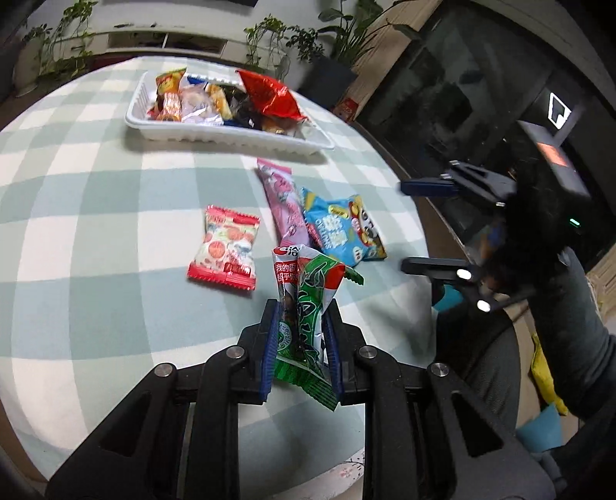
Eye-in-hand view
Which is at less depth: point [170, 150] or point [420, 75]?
In this photo, of point [170, 150] and point [420, 75], the one closer to the camera is point [170, 150].

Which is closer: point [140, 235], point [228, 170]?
Of point [140, 235] and point [228, 170], the lower depth value goes to point [140, 235].

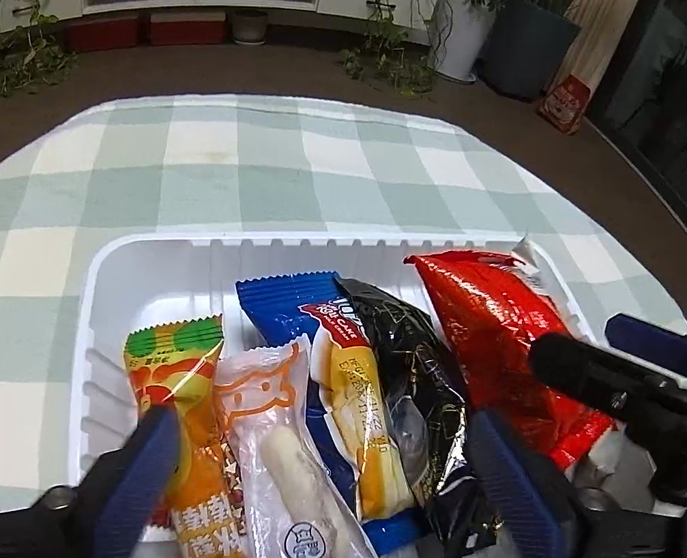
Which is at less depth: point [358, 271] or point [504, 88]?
In this photo, of point [358, 271] and point [504, 88], the one closer to the camera is point [358, 271].

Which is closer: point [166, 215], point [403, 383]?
Of point [166, 215] and point [403, 383], the lower depth value goes to point [403, 383].

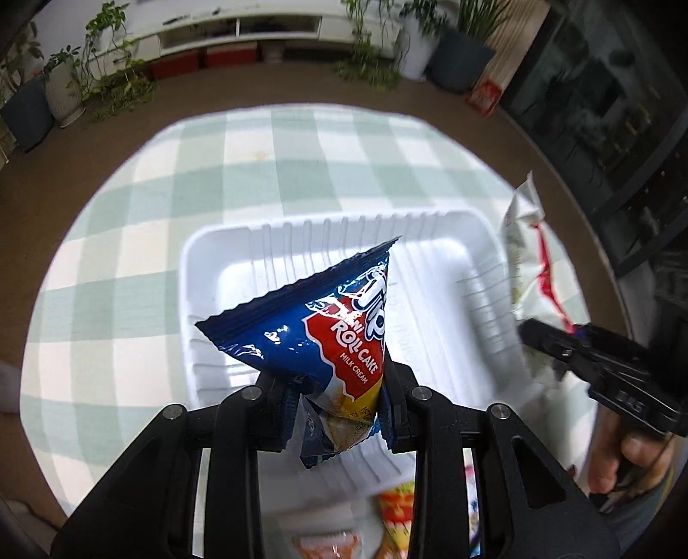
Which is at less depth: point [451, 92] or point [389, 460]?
In this photo, of point [451, 92] and point [389, 460], the one closer to the camera is point [389, 460].

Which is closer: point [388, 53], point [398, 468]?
Of point [388, 53] and point [398, 468], the lower depth value goes to point [398, 468].

